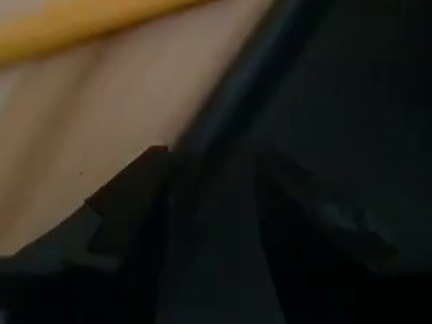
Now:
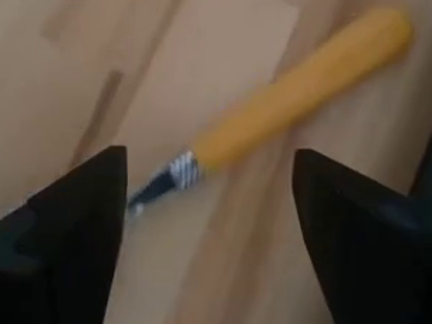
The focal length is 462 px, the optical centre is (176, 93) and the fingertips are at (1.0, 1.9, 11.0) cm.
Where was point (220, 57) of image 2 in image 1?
out of view
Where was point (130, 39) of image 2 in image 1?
out of view
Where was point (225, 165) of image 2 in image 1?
[21, 62]
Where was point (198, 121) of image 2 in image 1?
[6, 14]
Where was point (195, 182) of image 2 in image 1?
out of view
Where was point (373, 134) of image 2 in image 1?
[188, 64]
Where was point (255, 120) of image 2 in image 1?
[61, 21]
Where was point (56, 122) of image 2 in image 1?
out of view
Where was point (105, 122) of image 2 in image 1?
out of view
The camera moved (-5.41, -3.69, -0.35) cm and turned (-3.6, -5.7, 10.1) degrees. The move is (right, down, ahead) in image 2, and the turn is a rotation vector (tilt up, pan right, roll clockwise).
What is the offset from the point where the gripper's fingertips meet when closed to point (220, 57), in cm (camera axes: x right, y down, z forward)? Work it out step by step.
Same point in image 1: out of view, so can't triangulate
Estimated depth ≈ 16.4 cm
Right of the camera = (x - centre x) × depth / focal length = (220 - 176) × 16.4 / 462 = 1.6 cm
Down from the camera = (y - centre y) × depth / focal length = (57 - 93) × 16.4 / 462 = -1.3 cm
From the fingertips = (right, down, depth) - fingertips = (1.6, -1.3, 16.4) - (1.0, 1.9, 11.0) = (0.6, -3.2, 5.4) cm
Would closing now pinch that exact spot? no
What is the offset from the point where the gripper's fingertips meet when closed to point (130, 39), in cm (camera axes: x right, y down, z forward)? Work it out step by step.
Same point in image 1: out of view, so can't triangulate
Estimated depth ≈ 16.1 cm
Right of the camera = (x - centre x) × depth / focal length = (130 - 176) × 16.1 / 462 = -1.6 cm
Down from the camera = (y - centre y) × depth / focal length = (39 - 93) × 16.1 / 462 = -1.9 cm
From the fingertips = (right, down, depth) - fingertips = (-1.6, -1.9, 16.1) - (1.0, 1.9, 11.0) = (-2.6, -3.8, 5.1) cm
Would closing now pinch that exact spot? no
